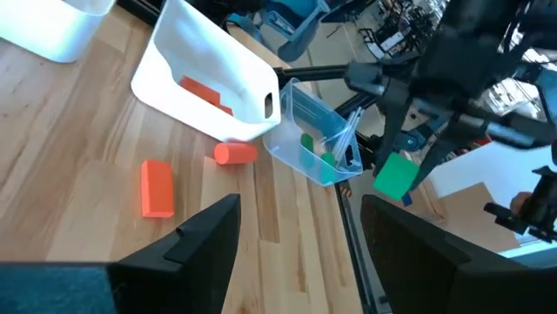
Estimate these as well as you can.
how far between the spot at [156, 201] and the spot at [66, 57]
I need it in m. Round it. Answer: 0.18
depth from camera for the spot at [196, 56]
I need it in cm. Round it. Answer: 44
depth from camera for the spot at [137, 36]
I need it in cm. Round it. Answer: 40
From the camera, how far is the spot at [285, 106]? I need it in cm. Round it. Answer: 47
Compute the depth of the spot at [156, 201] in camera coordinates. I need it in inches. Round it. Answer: 11
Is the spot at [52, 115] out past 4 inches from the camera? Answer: yes
